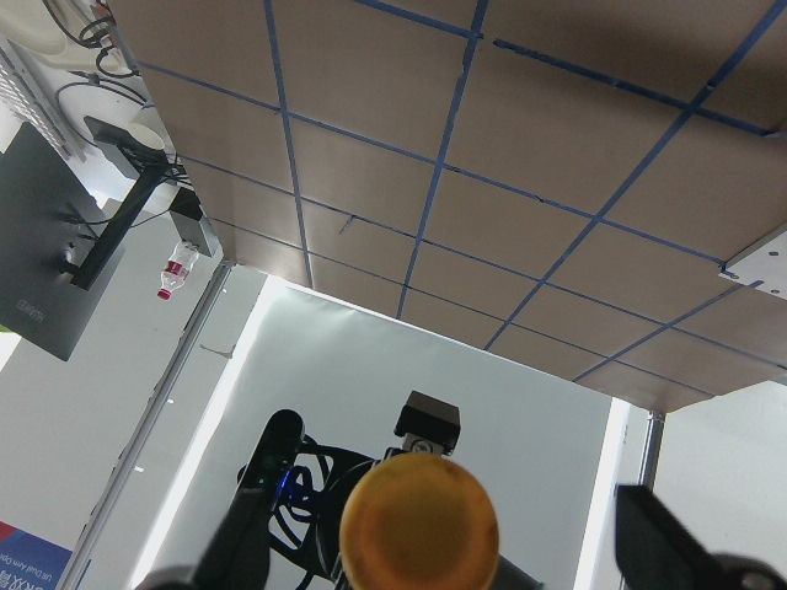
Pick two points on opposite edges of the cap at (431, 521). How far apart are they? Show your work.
True size: about 4.4 cm
Opposite edges: (341, 521), (497, 521)
Size in pixels = 497 - 341 = 156 px
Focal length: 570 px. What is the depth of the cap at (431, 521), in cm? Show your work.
Depth = focal length * true size / size in pixels = 570 * 4.4 / 156 = 16.1 cm
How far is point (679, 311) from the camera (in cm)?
97.9
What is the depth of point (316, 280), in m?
1.436
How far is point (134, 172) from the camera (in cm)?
130.8
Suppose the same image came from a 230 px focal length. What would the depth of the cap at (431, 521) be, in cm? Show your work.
Depth = focal length * true size / size in pixels = 230 * 4.4 / 156 = 6.5 cm
